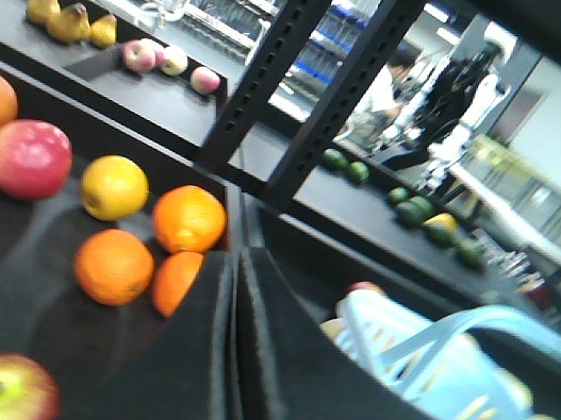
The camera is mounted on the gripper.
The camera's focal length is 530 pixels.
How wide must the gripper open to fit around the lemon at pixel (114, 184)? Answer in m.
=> 0.083 m
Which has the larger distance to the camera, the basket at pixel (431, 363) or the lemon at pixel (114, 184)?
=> the lemon
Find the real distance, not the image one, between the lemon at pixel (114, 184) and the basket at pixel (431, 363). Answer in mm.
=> 410 mm
